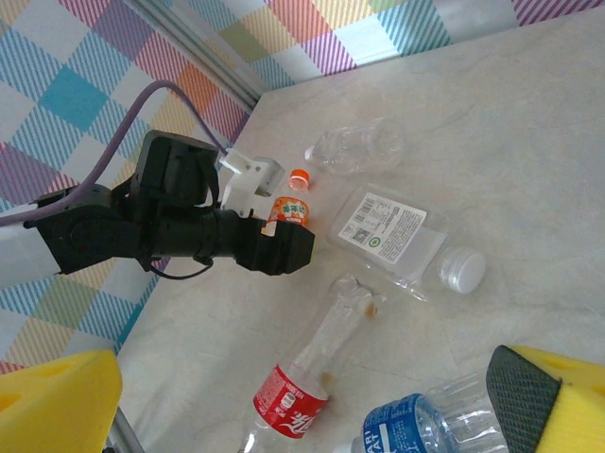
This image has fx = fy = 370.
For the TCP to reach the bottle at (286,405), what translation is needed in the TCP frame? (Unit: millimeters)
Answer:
Move 13 millimeters left, 230 millimeters down and 169 millimeters forward.
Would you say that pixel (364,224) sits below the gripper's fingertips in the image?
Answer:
No.
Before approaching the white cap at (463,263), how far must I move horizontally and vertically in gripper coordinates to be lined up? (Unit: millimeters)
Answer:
To center the white cap at (463,263) on the tool axis, the gripper moves 137 millimeters right and 92 millimeters down.
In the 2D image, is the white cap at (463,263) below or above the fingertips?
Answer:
The white cap at (463,263) appears above the fingertips in the 2D image.
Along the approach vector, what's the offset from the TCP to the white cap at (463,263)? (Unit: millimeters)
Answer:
The white cap at (463,263): 198 millimeters.
